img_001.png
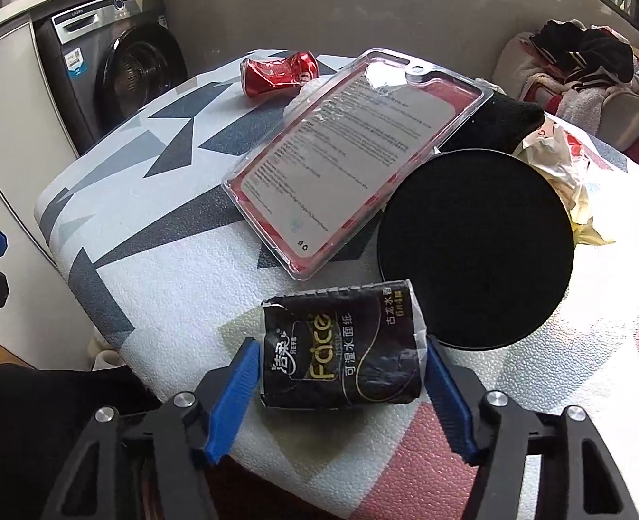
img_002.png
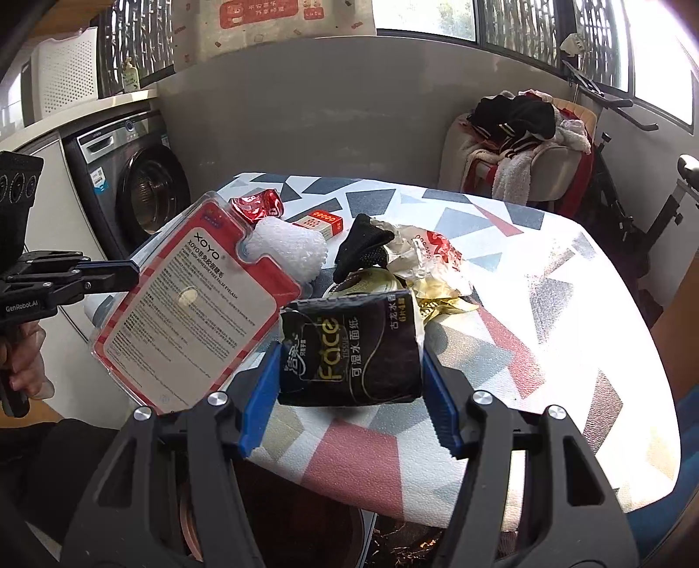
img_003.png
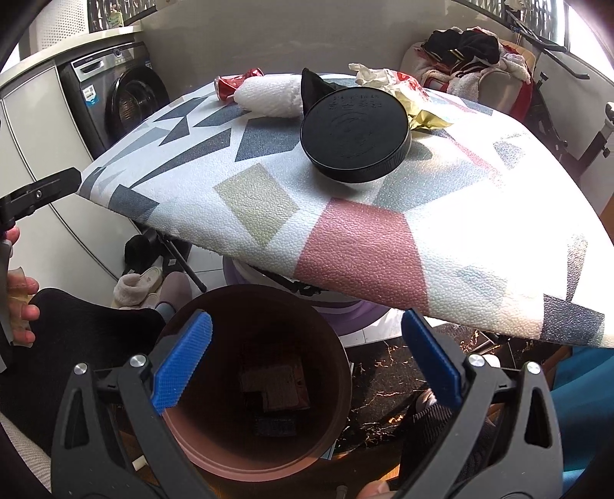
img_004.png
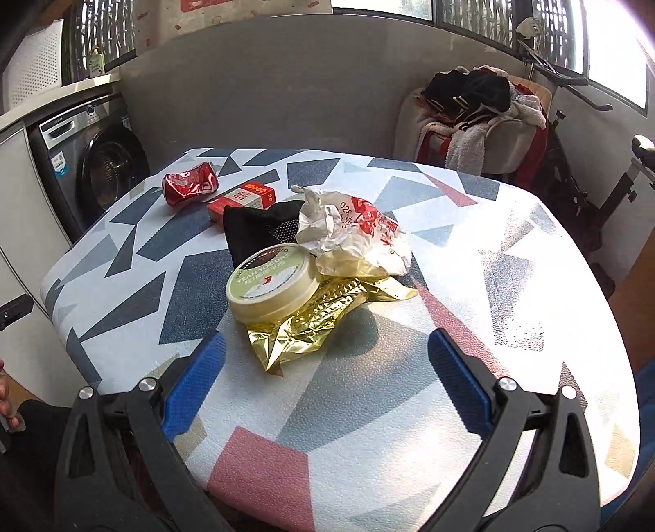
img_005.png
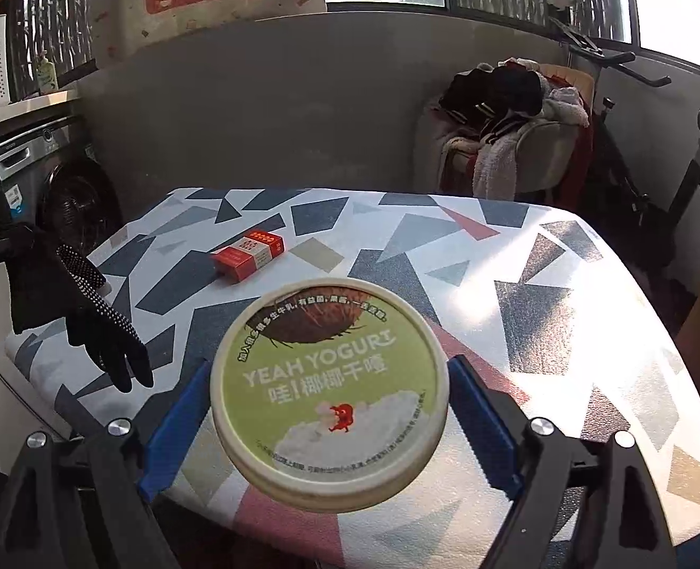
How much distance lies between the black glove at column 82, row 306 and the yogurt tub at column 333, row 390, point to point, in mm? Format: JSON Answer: {"estimate_mm": 166}
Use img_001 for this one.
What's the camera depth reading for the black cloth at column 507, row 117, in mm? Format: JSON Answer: {"estimate_mm": 125}
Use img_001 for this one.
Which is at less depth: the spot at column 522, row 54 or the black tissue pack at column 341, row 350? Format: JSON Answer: {"estimate": "black tissue pack at column 341, row 350"}
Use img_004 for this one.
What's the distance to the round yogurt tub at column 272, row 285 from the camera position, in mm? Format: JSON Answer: {"estimate_mm": 190}
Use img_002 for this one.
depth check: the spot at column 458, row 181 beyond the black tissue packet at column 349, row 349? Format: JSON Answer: {"estimate": true}
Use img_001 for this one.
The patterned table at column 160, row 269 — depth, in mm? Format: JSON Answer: {"estimate_mm": 172}
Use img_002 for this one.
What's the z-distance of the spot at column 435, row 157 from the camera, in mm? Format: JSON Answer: {"estimate_mm": 1210}
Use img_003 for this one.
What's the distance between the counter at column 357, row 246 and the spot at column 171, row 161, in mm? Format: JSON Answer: {"estimate_mm": 245}
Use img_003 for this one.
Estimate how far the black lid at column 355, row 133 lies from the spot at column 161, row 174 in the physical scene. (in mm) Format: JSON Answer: {"estimate_mm": 215}
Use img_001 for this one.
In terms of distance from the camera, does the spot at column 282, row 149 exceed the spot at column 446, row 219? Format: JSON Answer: {"estimate": true}
